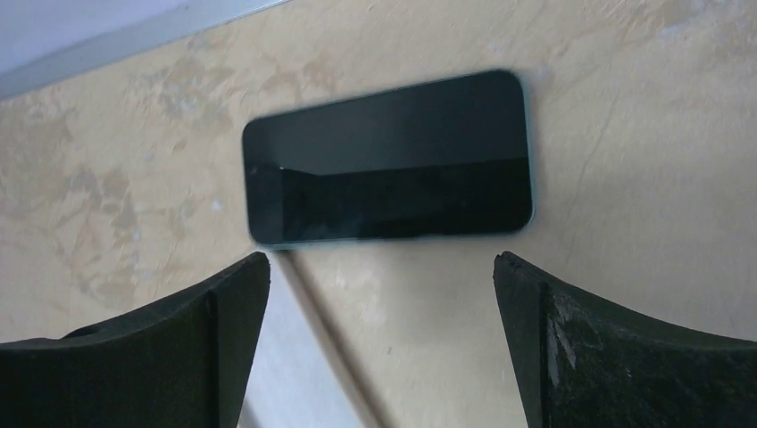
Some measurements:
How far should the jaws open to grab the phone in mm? About 70 mm
